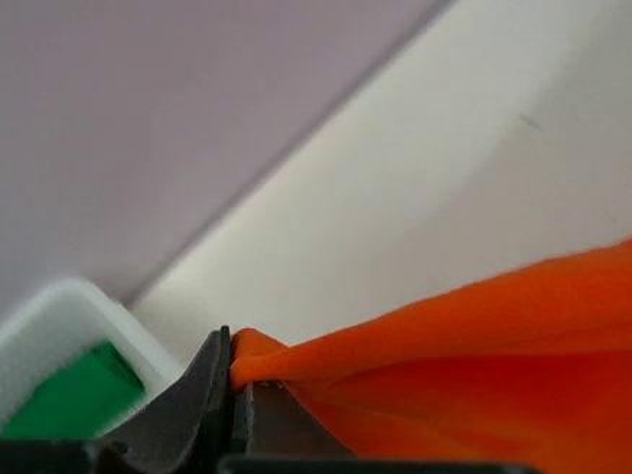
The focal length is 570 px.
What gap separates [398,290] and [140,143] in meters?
0.279

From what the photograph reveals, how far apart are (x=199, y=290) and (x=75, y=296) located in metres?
0.138

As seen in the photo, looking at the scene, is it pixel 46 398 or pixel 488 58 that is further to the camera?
pixel 488 58

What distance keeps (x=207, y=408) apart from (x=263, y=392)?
1.2 cm

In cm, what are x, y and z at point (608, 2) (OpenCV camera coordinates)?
(33.2, -26.7, 69.6)

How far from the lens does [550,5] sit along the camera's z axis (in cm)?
70.3

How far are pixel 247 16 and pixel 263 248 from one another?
9.06 inches

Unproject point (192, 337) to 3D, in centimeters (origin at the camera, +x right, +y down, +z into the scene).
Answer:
(-12.5, 10.3, 55.9)

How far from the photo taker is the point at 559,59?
2.187 feet

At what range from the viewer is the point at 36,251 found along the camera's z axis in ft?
1.438

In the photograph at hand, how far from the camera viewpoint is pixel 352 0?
567mm

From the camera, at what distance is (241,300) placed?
22.54 inches

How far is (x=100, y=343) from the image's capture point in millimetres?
504

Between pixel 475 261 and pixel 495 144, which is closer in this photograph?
pixel 475 261

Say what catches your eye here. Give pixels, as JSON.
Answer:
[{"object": "cloth", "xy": [525, 349]}]

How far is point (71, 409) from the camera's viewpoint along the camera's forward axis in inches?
18.64

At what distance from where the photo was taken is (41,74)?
1.154ft

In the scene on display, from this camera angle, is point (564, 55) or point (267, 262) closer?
point (267, 262)
